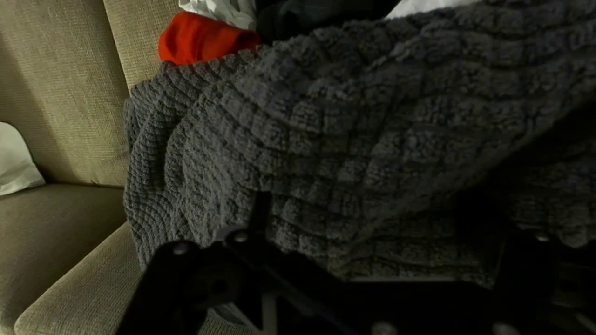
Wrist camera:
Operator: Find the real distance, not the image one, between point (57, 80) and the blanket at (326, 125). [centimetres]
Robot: The direct distance between point (57, 80) and the blanket at (326, 125) works out to 92.3 cm.
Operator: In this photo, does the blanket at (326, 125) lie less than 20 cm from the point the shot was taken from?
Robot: Yes
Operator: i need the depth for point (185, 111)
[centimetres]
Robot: Looking through the camera, point (185, 111) is about 36.2 cm away.
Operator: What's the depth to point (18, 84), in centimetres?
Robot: From the lens, point (18, 84) is about 86.2 cm away.
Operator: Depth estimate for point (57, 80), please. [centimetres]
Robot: Point (57, 80) has a depth from the camera of 81.8 cm.
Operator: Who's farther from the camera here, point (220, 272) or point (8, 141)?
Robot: Out of point (220, 272) and point (8, 141), the one further from the camera is point (8, 141).
